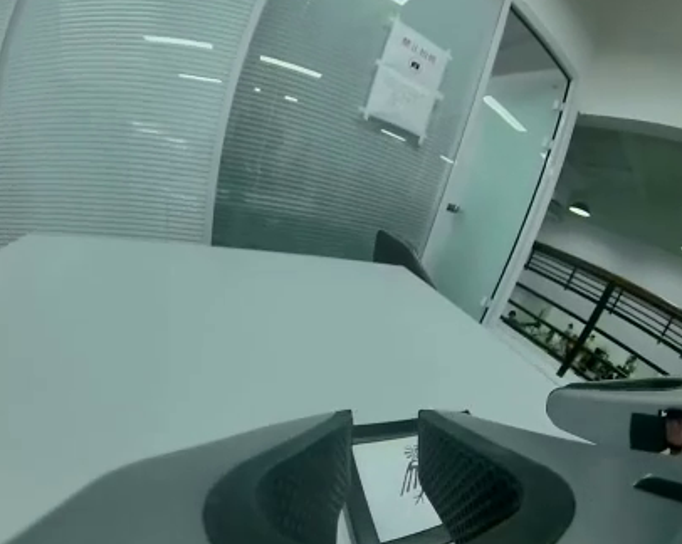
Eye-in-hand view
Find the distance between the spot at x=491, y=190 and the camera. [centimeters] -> The spot at x=491, y=190 sits about 198 cm away.
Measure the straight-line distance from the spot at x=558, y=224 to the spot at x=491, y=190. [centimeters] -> 532 cm
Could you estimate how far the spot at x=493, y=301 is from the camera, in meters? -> 1.96 m or so.
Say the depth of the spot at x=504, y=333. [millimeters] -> It's roughly 2077 mm from the lens.
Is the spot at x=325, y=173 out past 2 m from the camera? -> no
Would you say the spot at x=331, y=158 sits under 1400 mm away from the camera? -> yes
